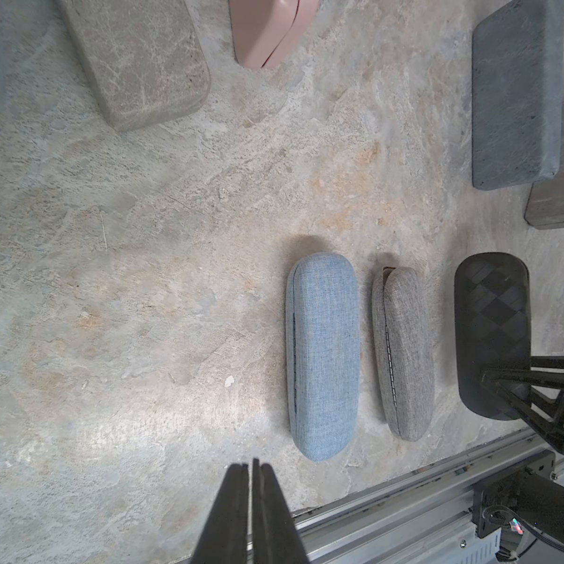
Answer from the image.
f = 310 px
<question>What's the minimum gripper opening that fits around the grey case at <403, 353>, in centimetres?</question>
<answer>I'd say 5.5 cm.</answer>
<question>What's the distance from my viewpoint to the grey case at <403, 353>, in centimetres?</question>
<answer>27.7 cm, roughly.</answer>
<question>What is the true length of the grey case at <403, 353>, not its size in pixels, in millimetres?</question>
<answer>About 153 mm, I think.</answer>
